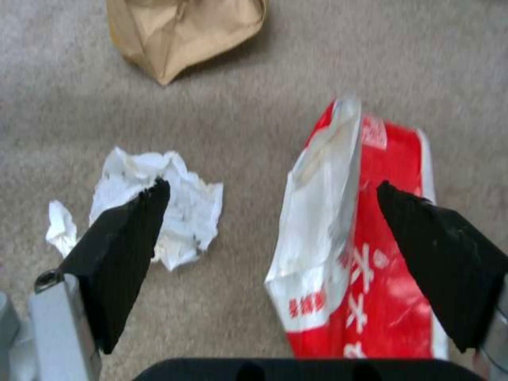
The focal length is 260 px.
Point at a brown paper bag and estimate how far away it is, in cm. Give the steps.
Location: (180, 27)
Edge pixels: (112, 42), (243, 42)
Span in pixels = 243 - 112 = 131 px
Physical span ~ 13.7 cm
Depth = focal length * physical span / span in pixels = 260 * 13.7 / 131 = 27.2 cm
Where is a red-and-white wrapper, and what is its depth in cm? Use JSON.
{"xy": [360, 253], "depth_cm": 14.5}
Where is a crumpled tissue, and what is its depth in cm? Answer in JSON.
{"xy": [185, 207], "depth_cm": 19.5}
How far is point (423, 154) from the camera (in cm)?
17.1
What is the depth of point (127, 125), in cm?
24.9
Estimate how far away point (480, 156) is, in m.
0.19
